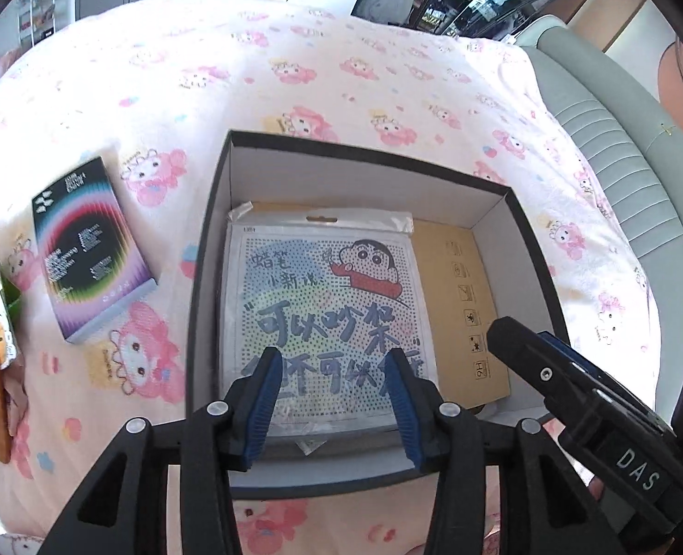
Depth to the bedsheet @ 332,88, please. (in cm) It's about 45 cm away.
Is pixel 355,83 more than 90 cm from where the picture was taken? No
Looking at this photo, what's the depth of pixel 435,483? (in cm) 22 cm, roughly.
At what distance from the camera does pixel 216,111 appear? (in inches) The depth is 13 in.
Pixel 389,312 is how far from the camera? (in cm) 26 cm, roughly.
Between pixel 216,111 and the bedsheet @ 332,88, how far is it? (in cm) Roughly 23 cm in a straight line.
